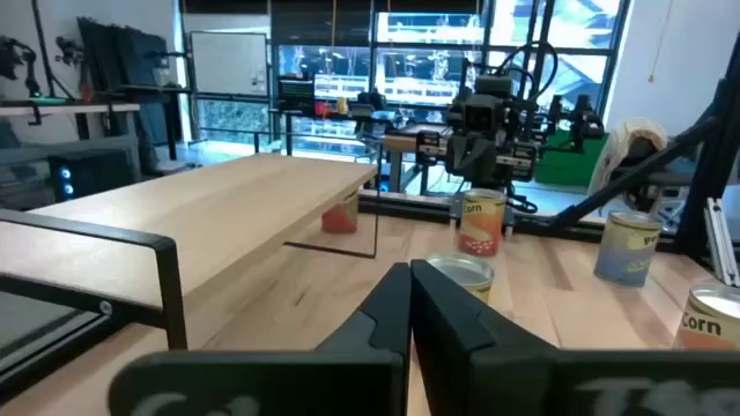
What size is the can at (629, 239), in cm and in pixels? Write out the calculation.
Real size ~ 10.3 cm
Edge pixels: (618, 282), (636, 213)
Size in the image = sqrt((636 - 618)**2 + (282 - 213)**2) = 71 px
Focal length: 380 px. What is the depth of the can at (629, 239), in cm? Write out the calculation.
Depth = focal length * real size / size in the image = 380 * 10.3 / 71 = 55.1 cm
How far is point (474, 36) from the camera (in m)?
3.775
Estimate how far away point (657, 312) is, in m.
0.474
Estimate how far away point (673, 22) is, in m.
3.324
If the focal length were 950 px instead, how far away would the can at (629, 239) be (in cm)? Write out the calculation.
Depth = focal length * real size / size in the image = 950 * 10.3 / 71 = 137.8 cm
